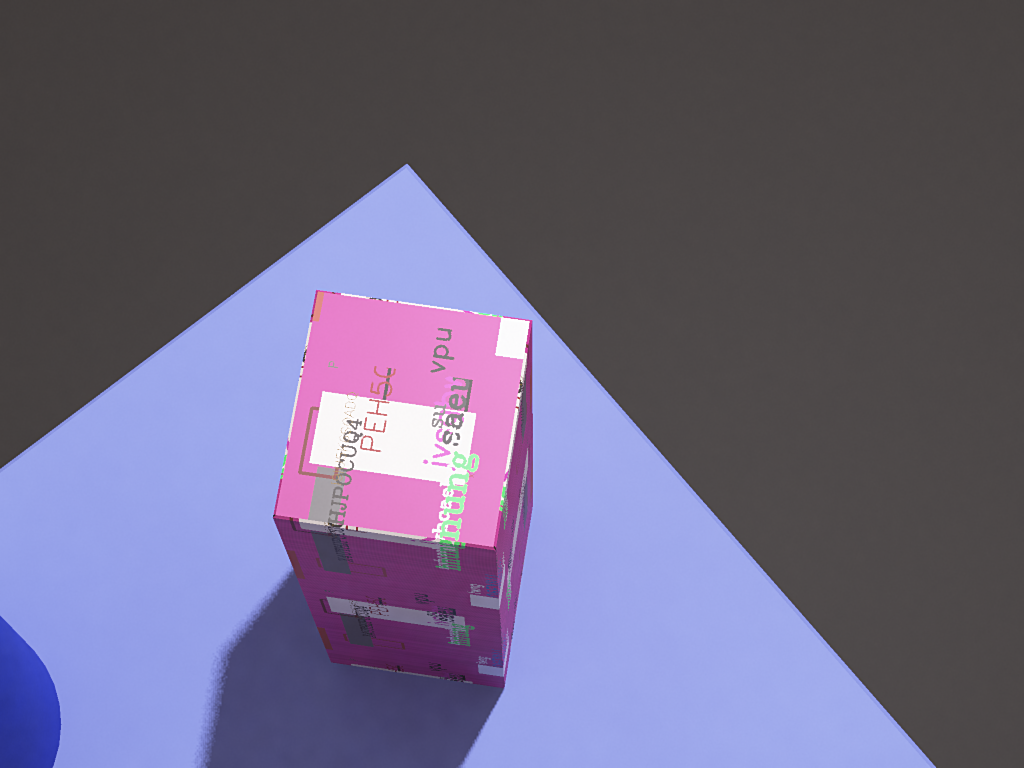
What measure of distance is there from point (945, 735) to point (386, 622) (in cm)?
87.8

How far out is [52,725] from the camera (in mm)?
909

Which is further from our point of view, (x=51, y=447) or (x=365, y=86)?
(x=365, y=86)

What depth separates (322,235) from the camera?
0.987m

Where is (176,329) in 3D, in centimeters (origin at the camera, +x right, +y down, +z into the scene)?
(-24.2, -3.9, 173.4)

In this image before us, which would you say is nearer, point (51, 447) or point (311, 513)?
point (311, 513)

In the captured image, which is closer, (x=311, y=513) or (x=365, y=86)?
(x=311, y=513)

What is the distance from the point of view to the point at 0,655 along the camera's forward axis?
0.823 m

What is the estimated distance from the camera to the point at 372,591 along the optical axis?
0.800 meters

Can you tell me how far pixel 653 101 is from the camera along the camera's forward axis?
178.6cm

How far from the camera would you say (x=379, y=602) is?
0.814m

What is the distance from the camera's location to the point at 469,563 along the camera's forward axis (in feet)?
2.432

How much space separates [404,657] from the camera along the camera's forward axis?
2.949 ft

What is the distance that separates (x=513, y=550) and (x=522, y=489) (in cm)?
2.1

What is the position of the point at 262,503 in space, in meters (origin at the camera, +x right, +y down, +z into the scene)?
(-0.099, 0.047, 0.951)

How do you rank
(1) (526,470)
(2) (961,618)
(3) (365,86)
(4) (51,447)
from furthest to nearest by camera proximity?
(3) (365,86) → (2) (961,618) → (4) (51,447) → (1) (526,470)

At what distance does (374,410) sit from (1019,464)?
1.044 m

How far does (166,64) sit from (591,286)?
36.2 centimetres

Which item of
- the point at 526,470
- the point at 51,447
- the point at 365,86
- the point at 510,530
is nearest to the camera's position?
the point at 510,530

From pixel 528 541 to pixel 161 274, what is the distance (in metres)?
0.855

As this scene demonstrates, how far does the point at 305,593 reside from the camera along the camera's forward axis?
2.686 ft

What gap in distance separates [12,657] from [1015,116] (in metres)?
1.123

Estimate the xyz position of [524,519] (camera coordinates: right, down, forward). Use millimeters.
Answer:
(5, 50, 890)
